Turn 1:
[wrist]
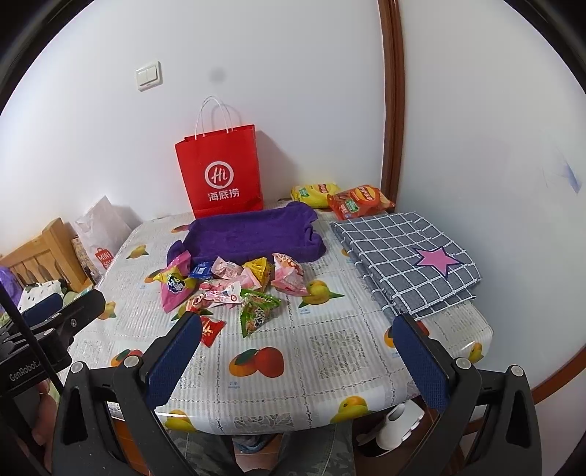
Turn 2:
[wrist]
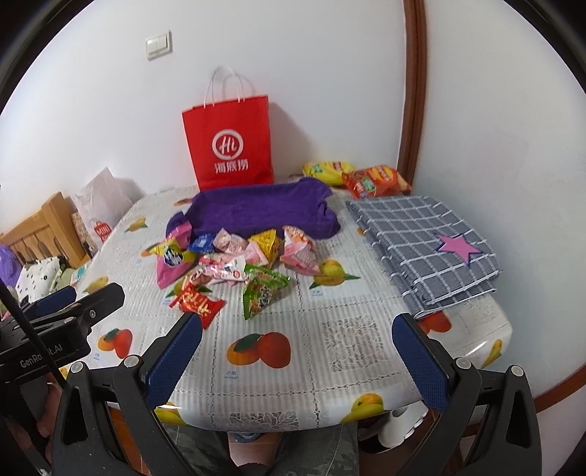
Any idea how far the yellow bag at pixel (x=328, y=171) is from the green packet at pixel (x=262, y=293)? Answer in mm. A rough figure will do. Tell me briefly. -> roughly 472 mm
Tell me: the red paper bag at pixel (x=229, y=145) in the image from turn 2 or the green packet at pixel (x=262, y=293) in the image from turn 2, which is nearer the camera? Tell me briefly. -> It looks like the green packet is nearer.
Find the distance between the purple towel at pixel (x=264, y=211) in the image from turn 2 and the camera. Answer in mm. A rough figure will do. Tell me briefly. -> Somewhere near 541 mm.
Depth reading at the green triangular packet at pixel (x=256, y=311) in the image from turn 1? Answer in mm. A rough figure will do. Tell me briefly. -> I'd say 340 mm.
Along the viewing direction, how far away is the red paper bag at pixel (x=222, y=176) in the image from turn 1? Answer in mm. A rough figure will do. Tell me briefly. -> About 600 mm.
